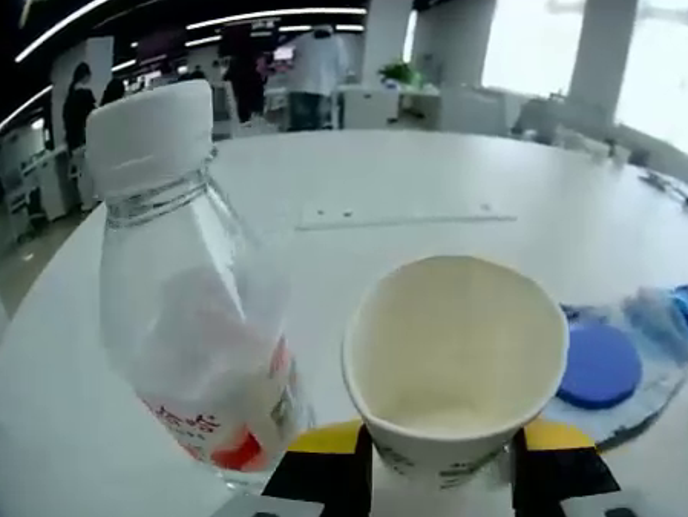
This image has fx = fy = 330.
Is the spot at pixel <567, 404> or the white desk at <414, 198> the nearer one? The spot at pixel <567, 404>
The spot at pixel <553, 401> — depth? About 0.163 m
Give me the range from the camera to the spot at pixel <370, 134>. About 0.836 m
